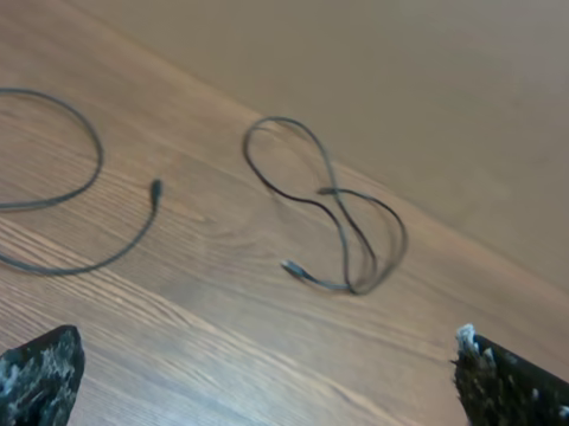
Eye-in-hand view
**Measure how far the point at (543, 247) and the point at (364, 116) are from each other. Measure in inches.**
16.3 inches.

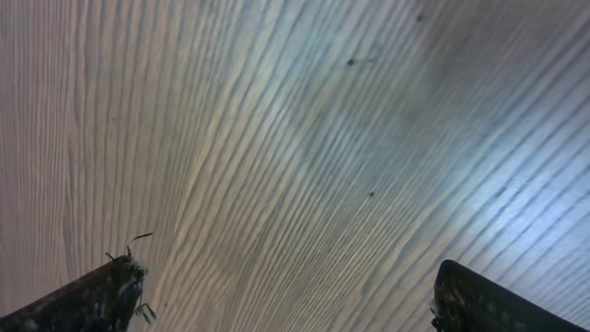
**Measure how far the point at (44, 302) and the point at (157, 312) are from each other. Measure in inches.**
12.4 inches.

